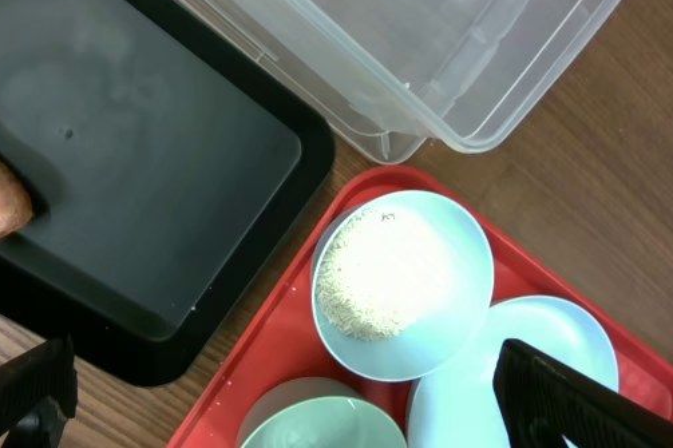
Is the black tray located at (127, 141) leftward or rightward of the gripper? From what I can see, left.
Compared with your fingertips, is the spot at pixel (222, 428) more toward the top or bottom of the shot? The spot at pixel (222, 428) is nearer the bottom of the shot than the fingertips.
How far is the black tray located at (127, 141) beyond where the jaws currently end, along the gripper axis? About 18.0cm along the axis.
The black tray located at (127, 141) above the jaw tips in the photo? Yes.
